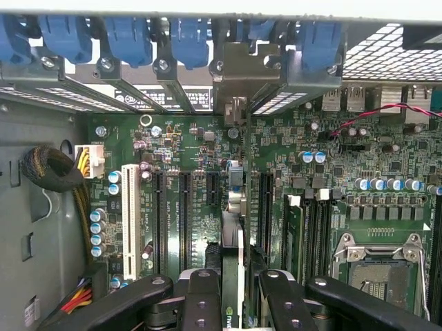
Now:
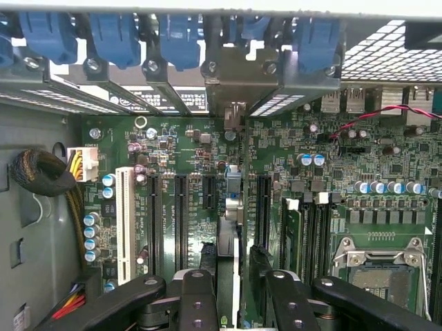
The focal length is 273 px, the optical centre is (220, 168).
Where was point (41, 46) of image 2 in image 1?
[59, 46]
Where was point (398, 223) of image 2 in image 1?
[397, 219]
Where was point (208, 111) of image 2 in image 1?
[211, 109]
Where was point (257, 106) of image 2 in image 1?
[261, 104]
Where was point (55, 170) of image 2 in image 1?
[63, 167]
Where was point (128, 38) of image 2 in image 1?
[141, 39]
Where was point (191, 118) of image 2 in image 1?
[195, 116]
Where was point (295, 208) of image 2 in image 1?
[297, 204]
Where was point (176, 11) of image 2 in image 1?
[190, 15]
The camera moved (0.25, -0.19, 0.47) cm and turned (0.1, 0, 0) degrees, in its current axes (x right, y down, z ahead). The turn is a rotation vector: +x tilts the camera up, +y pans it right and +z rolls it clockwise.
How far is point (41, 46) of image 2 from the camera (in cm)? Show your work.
Match in image 1: (59, 46)
Lens distortion: small
Corrected for the turn = (59, 46) rotated by (-0.1, 0, 0) degrees = (59, 47)
Parallax in x = 59 − 41 = 18 px
Pixels from centre = 59 − 220 = -161 px
Depth = (focal length × move right − pixels from centre × move ahead) ÷ parallax = (273 × 0.25 − (-161) × 0.47) ÷ 18 = (68.25 − (-75.67)) ÷ 18 = 143.92 ÷ 18 = 8.0 cm
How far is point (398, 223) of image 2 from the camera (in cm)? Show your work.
Match in image 1: (397, 219)
Lens distortion: small
Corrected for the turn = (397, 219) rotated by (-0.1, 0, 0) degrees = (397, 219)
Parallax in y = 219 − 223 = -4 px, too small to triangulate
Depth ≈ 20.7 cm
